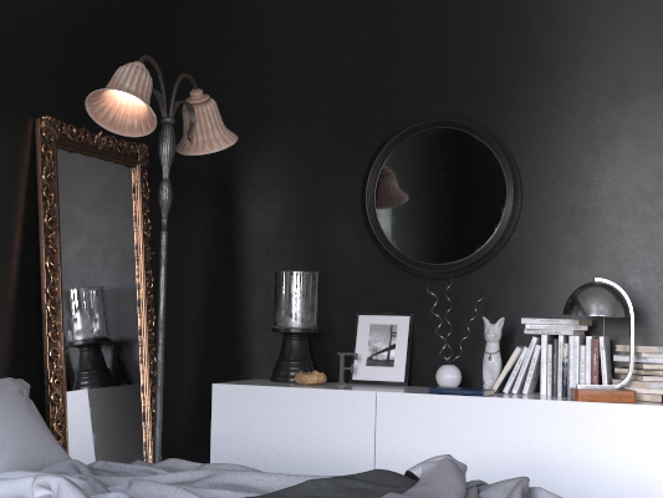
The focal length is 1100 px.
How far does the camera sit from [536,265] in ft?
19.6

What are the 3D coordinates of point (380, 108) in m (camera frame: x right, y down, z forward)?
(0.28, -0.80, 6.35)

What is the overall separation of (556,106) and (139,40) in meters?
2.35

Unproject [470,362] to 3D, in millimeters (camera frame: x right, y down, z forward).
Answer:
(768, 627, 6068)

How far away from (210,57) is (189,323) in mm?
1625

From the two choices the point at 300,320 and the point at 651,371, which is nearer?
the point at 651,371

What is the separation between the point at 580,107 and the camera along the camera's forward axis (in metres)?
5.94

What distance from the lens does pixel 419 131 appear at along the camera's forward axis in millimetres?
6222

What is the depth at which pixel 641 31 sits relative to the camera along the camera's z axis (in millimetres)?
5858

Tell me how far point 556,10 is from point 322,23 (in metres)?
1.37

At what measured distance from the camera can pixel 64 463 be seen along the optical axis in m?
3.77

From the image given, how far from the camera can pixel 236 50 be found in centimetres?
671

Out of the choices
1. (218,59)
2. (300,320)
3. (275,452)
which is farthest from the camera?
(218,59)

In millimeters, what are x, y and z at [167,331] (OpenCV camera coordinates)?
(-970, 489, 6515)

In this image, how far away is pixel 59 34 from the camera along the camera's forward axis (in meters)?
5.51

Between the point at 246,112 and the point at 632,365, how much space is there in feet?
9.05

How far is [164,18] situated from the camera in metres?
6.49

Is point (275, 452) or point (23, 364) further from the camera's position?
point (275, 452)

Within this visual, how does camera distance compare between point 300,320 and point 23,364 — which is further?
point 300,320

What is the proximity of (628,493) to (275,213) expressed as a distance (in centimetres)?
261

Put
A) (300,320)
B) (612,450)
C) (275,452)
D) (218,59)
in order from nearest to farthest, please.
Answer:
(612,450), (275,452), (300,320), (218,59)

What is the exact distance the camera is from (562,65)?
599 centimetres

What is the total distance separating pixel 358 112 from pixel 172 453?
2302mm
